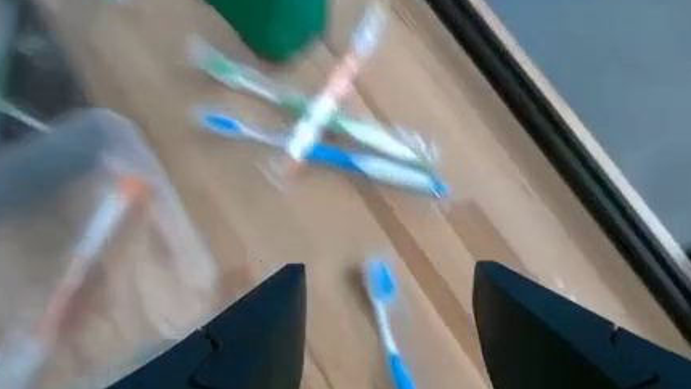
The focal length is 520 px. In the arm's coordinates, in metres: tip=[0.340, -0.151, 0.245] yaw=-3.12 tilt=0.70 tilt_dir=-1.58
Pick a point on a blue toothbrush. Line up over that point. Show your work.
Blue toothbrush: at (402, 381)
Where the gripper would land: (353, 342)
Gap right in the image ≈ 0.032 m
Gap up in the image ≈ -0.025 m
Image right, in the arm's axes = (cos(yaw), sin(yaw)) = (cos(-3.12), sin(-3.12)) = (-1.000, -0.022)
Image up, in the arm's axes = (-sin(yaw), cos(yaw)) = (0.022, -1.000)
Move = gap right × image right + gap up × image up = 0.032 × (-1.000, -0.022) + (-0.025) × (0.022, -1.000) = (-0.033, 0.024) m
Goal = tip + move = (0.340, -0.151) + (-0.033, 0.024) = (0.307, -0.127) m
Distance to move = √((-0.033)² + 0.024²) = 0.041 m
Lined up already (within 0.02 m)? 0.041 ≥ 0.02, so no
